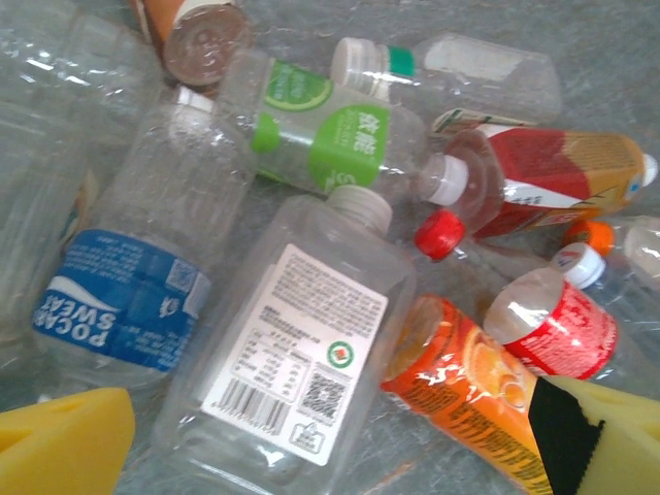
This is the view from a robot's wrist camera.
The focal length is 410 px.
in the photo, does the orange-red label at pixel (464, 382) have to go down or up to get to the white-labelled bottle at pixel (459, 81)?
up
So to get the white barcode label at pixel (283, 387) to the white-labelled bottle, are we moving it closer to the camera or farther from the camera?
farther
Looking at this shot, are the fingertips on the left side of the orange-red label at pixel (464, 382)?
yes
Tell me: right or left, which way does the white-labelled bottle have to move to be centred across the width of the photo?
left
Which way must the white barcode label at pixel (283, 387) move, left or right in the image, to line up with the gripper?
right
